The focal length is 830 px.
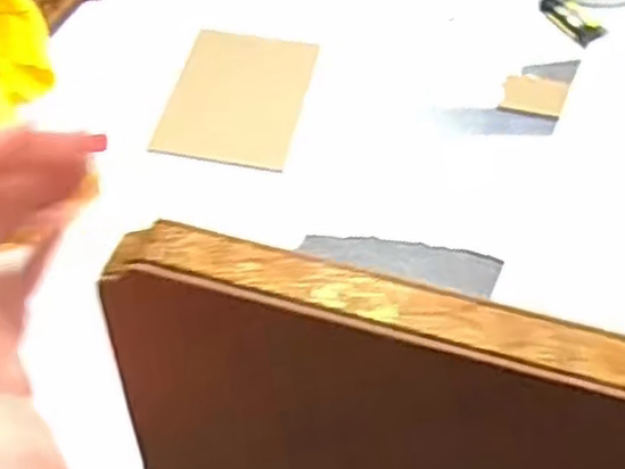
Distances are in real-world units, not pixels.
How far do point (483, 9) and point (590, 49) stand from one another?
0.294ft

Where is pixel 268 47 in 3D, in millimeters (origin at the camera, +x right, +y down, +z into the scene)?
(-33, -139, 613)

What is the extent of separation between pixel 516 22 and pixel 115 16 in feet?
1.02

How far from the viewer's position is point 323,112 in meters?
0.59

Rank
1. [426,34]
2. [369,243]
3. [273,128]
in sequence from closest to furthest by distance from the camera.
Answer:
[369,243] < [273,128] < [426,34]

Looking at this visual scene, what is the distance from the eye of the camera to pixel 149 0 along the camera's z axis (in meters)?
0.66

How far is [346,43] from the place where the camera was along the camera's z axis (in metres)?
0.63

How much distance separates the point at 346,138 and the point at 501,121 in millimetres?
108

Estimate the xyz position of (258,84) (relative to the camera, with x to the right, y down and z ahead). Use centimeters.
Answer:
(-3.8, -10.8, 59.4)

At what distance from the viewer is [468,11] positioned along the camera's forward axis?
653mm

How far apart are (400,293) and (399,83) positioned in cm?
42.4

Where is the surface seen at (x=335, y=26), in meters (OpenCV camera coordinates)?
(0.018, -0.162, 0.646)

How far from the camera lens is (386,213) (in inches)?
21.03

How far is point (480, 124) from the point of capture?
58.2 cm

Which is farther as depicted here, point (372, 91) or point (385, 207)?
point (372, 91)

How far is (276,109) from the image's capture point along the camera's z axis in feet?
1.91

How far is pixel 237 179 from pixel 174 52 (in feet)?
0.49

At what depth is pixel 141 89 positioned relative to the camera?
0.60 metres

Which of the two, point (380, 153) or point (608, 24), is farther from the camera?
point (608, 24)

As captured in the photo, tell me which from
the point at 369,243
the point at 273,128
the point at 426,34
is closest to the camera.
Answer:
the point at 369,243

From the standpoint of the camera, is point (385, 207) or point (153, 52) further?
point (153, 52)

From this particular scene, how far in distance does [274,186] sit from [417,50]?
0.17m

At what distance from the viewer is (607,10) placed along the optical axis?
644mm
